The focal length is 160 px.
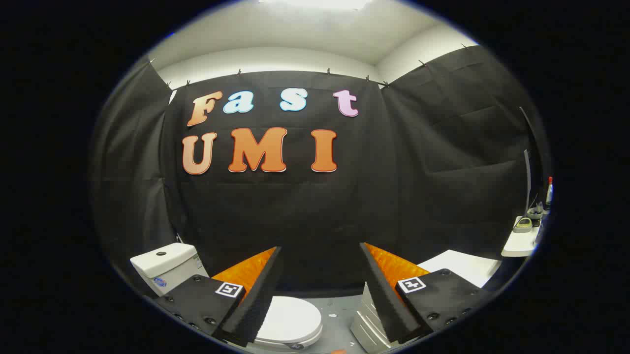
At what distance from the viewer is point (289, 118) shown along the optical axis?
1063 mm

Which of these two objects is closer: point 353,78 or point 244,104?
point 244,104

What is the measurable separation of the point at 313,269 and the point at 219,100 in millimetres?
1672

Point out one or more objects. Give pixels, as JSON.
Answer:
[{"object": "white tabletop", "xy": [517, 243]}, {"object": "toilet cistern", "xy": [165, 265]}, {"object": "toilet lid", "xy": [290, 320]}, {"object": "ribbed white container", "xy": [364, 324]}]

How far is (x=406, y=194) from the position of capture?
1168 millimetres

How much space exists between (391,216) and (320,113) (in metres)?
1.075

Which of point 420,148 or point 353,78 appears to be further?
point 353,78

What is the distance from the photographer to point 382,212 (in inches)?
46.07

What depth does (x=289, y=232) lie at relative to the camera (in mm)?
1014

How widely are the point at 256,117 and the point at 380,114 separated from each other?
1045mm

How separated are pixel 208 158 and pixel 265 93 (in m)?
0.710

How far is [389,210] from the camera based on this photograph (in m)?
1.184

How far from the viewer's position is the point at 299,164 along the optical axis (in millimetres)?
1064

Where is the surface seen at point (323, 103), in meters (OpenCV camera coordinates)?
(0.031, -0.726, 1.138)

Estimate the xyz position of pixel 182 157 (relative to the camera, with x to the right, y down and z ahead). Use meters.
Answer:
(-1.027, -0.223, 0.867)

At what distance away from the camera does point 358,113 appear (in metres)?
1.209

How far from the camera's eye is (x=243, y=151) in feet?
3.175
